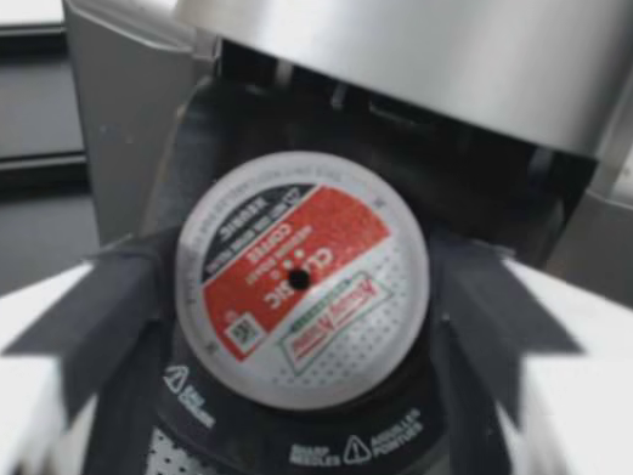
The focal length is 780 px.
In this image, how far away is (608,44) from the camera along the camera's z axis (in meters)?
0.140

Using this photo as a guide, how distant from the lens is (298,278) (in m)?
0.118

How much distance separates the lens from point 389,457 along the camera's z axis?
0.175 meters

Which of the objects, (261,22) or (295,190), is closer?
(295,190)

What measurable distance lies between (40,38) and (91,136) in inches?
17.29

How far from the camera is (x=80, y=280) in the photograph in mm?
92

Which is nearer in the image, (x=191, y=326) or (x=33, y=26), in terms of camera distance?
(x=191, y=326)

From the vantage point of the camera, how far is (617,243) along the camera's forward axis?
23.1 centimetres

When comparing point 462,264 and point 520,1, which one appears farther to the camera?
point 520,1

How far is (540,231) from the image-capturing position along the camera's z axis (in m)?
0.187

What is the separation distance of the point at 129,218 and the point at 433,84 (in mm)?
204

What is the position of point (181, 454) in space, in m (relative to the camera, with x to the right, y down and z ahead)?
(-0.072, 0.116, 0.408)

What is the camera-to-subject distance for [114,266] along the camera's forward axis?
98 mm

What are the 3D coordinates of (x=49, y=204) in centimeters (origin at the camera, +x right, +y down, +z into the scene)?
(-19.5, -2.4, 55.9)

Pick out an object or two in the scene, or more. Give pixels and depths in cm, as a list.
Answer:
- capsule container (270, 459): 17.7 cm

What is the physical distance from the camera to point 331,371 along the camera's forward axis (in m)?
0.118

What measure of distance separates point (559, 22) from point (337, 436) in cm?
10.0

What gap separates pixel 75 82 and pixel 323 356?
0.190 metres
